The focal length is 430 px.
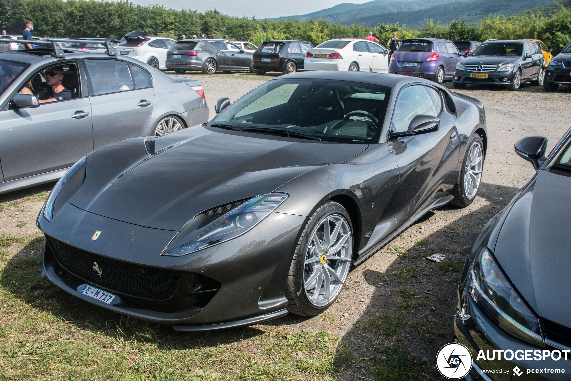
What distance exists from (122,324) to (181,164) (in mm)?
1065

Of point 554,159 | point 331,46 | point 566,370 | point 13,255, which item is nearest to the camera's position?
point 566,370

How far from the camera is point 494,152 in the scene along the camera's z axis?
22.7ft

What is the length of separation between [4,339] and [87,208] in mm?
835

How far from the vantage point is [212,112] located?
10.4 meters

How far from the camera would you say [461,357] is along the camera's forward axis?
78.5 inches

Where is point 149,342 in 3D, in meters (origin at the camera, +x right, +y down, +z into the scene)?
(-0.76, 0.85, 2.43)

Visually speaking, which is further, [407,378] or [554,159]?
[554,159]

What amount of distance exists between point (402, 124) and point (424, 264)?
1156mm

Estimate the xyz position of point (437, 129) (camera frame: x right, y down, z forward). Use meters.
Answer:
(1.35, -0.54, 3.85)

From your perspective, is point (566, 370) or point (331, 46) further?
point (331, 46)

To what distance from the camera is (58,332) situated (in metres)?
2.49

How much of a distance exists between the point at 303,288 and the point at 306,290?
0.26 ft

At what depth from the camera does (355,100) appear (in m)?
3.62

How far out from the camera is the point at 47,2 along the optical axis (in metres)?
51.3

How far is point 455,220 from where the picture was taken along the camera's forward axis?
4426 millimetres

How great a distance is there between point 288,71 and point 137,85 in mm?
13447

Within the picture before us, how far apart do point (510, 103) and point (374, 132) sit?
33.1 feet

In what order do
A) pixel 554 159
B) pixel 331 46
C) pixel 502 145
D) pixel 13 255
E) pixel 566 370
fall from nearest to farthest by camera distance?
pixel 566 370 < pixel 554 159 < pixel 13 255 < pixel 502 145 < pixel 331 46

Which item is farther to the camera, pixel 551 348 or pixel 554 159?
pixel 554 159

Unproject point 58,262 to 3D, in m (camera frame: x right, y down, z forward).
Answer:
(-1.42, 0.45, 2.72)

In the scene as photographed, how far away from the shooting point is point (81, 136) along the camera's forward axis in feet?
16.3

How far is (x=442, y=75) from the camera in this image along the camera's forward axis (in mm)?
15547
